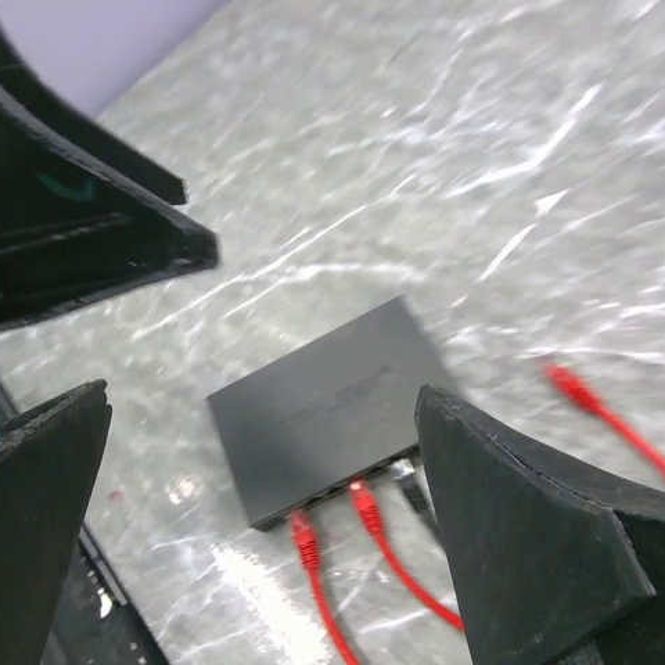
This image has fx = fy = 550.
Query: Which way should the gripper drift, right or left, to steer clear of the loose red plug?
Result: Left.
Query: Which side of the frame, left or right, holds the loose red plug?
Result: Right.
